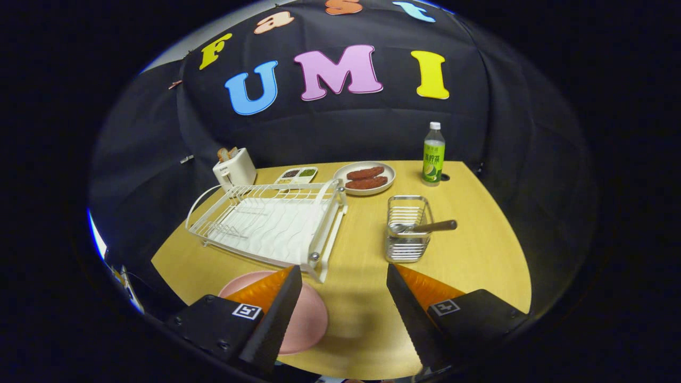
<question>For my depth test, please say which of the pink plate at column 308, row 319 and the small divided tray at column 298, row 174 is the farther object.</question>
<answer>the small divided tray</answer>
<question>For my depth test, please say which of the table at column 479, row 250 and the green bottle at column 433, row 155 is the farther object.</question>
<answer>the green bottle</answer>
<question>For my depth test, please say which of pixel column 408, row 147 and the spoon at column 425, row 227 is the farther object.</question>
<answer>pixel column 408, row 147</answer>
<question>For my depth test, please say which of the white toaster at column 234, row 169 and the white dish rack at column 271, row 221 is the farther object.</question>
<answer>the white toaster</answer>
